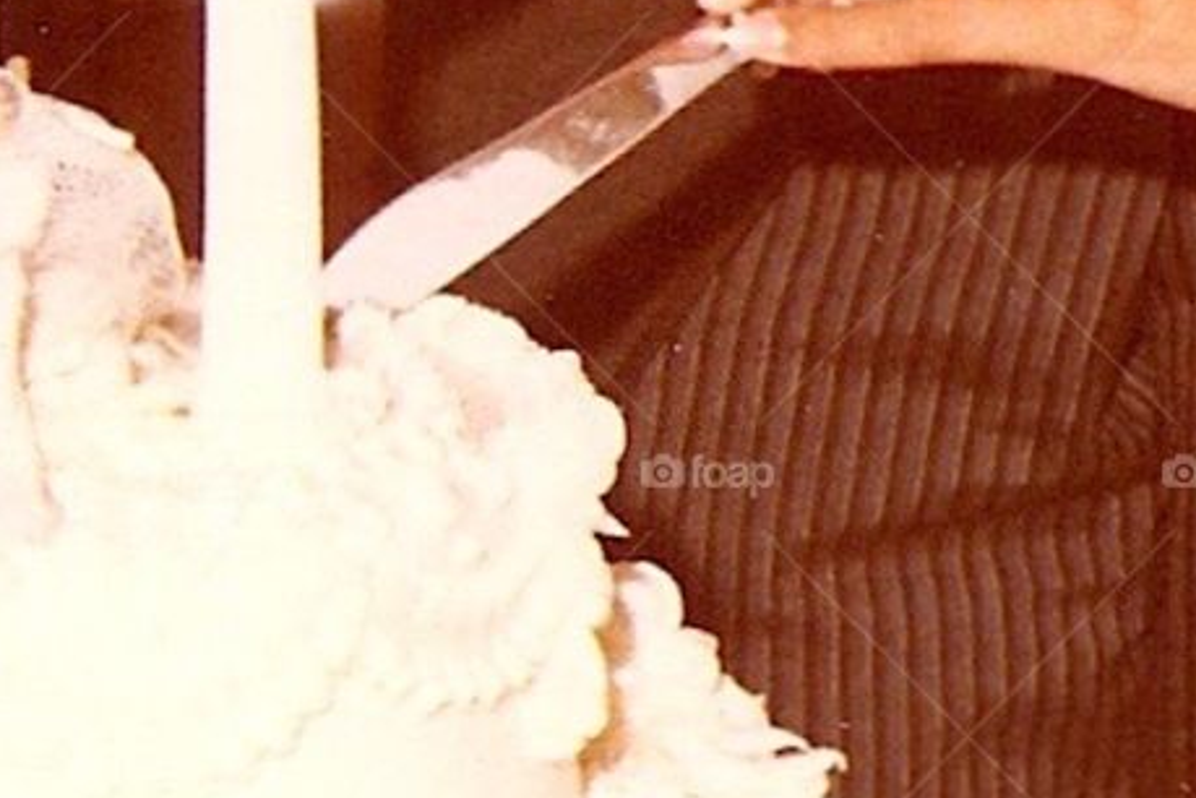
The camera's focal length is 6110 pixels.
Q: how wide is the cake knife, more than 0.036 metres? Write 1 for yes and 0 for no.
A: 0
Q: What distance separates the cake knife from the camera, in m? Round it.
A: around 1.4 metres
